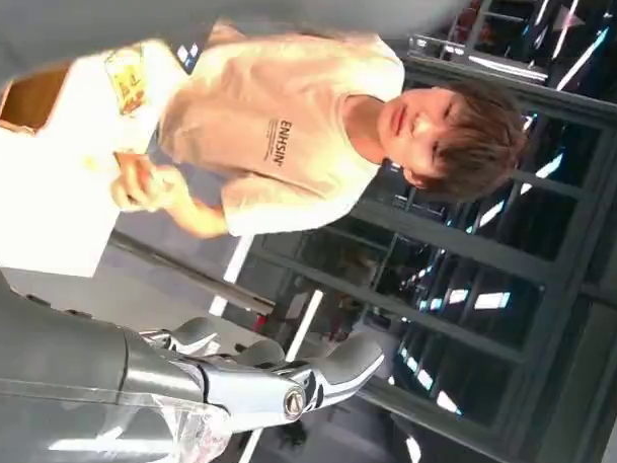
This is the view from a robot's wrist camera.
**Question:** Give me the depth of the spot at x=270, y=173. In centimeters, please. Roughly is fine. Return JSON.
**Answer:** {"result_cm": 94}

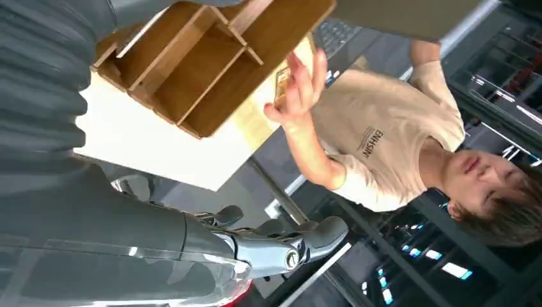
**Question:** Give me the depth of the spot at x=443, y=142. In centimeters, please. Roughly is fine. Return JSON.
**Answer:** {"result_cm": 74}

